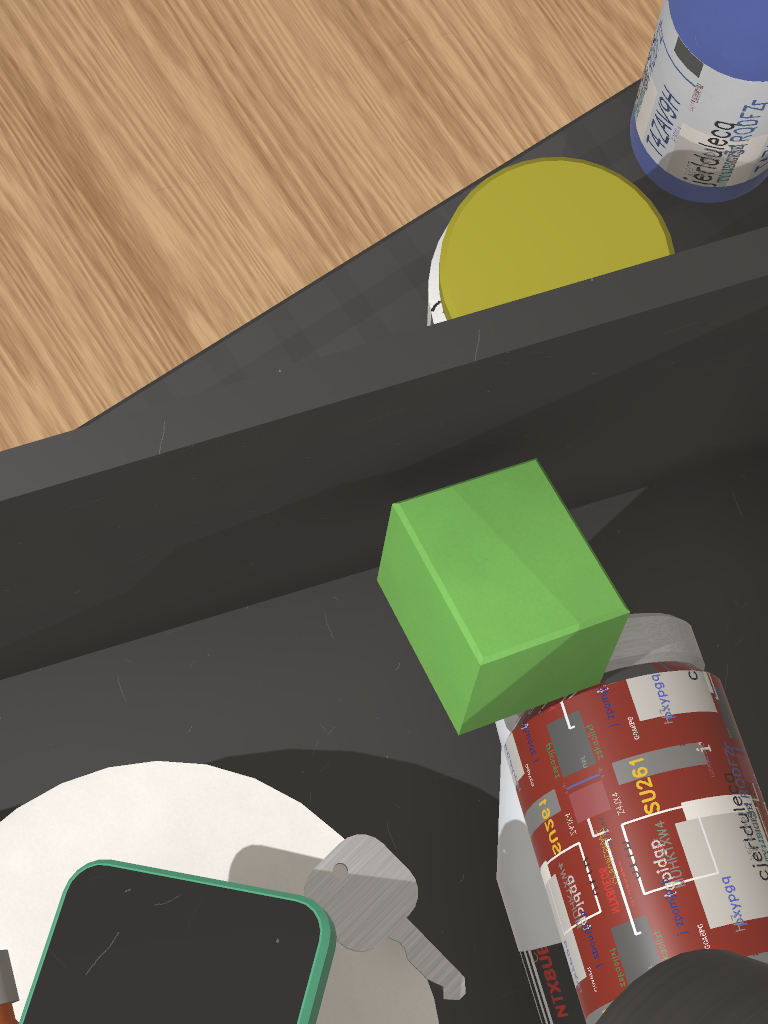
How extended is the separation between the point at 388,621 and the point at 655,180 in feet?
0.61

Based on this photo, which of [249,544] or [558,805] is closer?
[558,805]

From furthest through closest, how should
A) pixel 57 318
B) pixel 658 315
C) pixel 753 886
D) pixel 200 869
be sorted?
pixel 57 318
pixel 200 869
pixel 753 886
pixel 658 315

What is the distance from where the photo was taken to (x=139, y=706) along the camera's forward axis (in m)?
0.60

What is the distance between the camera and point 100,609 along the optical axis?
53.6cm

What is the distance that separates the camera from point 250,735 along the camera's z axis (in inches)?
23.42

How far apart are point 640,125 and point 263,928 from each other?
33.2 cm

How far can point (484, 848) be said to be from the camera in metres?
0.59

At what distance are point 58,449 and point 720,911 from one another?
0.675ft

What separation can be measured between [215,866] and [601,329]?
0.663 ft

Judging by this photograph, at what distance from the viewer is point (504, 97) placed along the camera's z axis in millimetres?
1528

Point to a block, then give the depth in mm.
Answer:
(499, 594), 449 mm

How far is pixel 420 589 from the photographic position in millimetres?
463

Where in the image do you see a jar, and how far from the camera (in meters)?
[643,814], 0.465 meters

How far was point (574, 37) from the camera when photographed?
1.54m

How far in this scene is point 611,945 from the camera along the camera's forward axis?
18.12 inches

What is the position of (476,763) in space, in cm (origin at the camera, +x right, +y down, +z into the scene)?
(3.1, 8.4, 59.2)

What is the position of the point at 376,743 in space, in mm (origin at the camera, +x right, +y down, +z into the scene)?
(-3, 78, 594)

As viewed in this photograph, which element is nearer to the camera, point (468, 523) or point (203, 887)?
point (203, 887)
